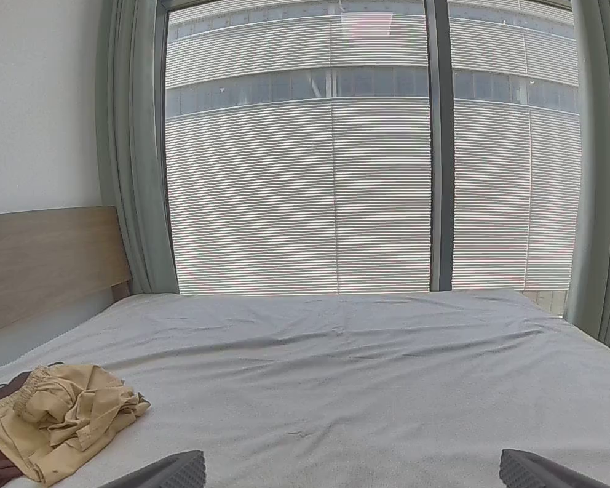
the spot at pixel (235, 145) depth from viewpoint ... 163.8 centimetres
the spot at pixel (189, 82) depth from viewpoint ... 165.2 centimetres
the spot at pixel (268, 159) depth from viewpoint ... 162.0 centimetres
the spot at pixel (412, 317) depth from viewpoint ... 105.6 centimetres
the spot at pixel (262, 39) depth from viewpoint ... 157.6 centimetres
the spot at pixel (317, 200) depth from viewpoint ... 160.3 centimetres
